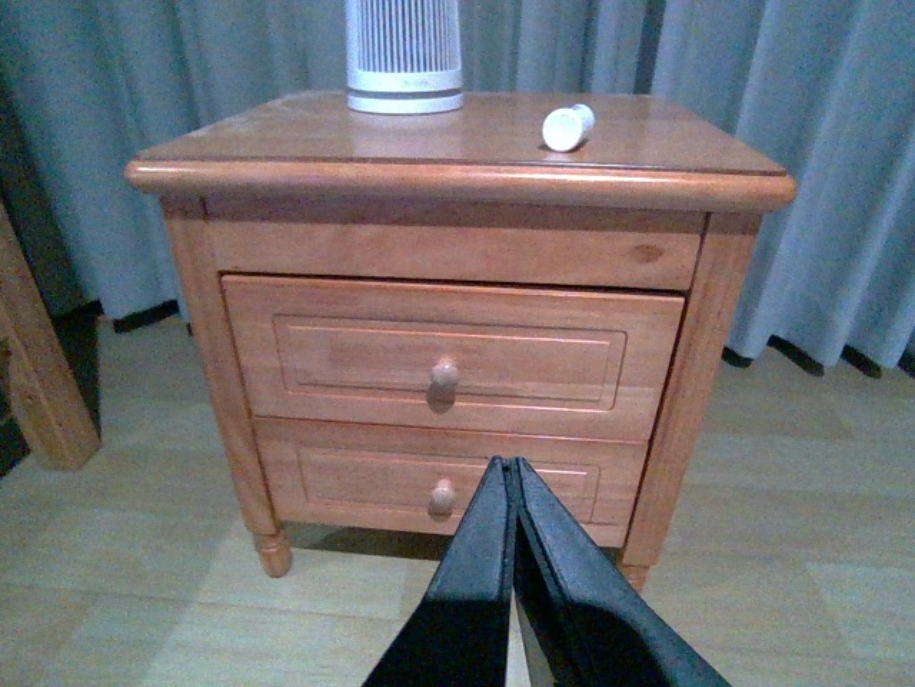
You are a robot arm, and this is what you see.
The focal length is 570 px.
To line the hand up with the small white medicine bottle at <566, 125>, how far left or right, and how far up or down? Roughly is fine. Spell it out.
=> Right: three inches and up: zero inches
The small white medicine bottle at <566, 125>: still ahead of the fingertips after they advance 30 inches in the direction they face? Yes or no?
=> No
